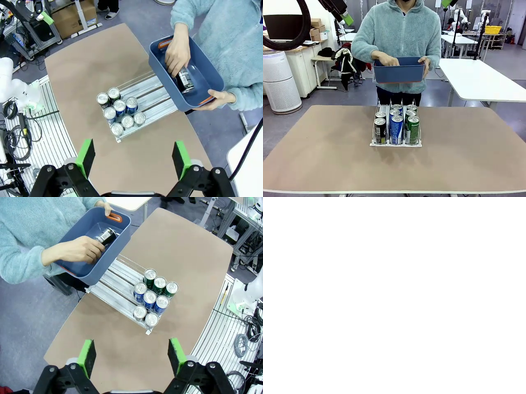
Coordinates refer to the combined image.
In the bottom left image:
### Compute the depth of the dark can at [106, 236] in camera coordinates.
0.475 m

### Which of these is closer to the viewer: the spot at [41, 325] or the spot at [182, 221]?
the spot at [182, 221]

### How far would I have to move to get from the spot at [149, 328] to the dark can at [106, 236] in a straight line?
0.427 m

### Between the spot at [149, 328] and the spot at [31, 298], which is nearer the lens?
the spot at [149, 328]

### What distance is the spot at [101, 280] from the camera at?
0.743 m

